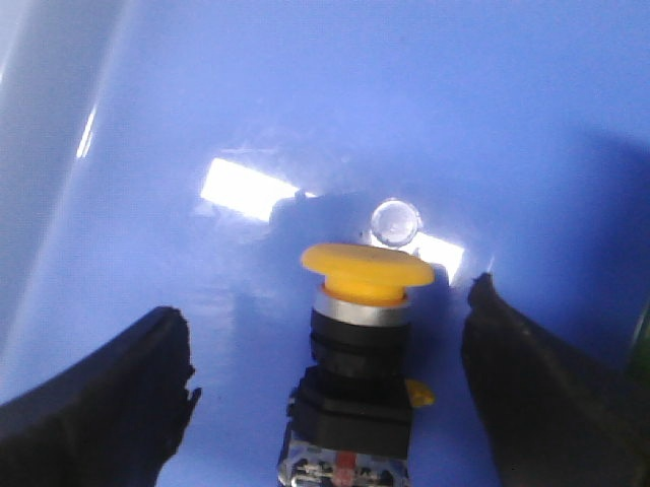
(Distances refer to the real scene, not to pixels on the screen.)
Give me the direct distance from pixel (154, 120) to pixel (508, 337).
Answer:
Measured in 3D, the distance from pixel (154, 120) to pixel (508, 337) is 0.128 m.
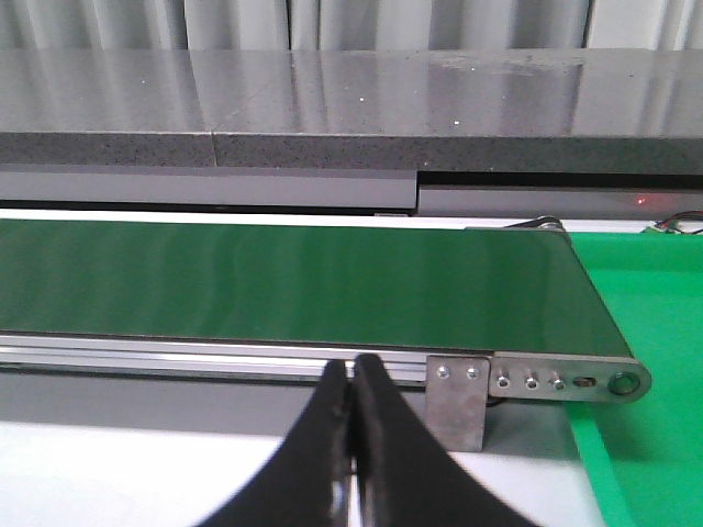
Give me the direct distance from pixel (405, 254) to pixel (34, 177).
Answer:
Measured in 3D, the distance from pixel (405, 254) to pixel (34, 177) is 0.484 m.
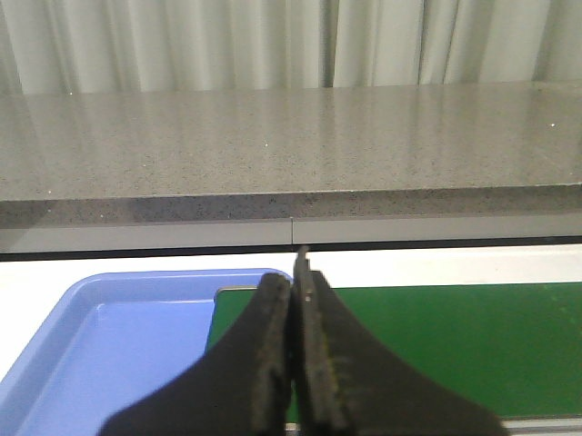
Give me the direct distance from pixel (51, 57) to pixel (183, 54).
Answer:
Measured in 3D, the distance from pixel (51, 57) to pixel (183, 54) is 0.332 m.
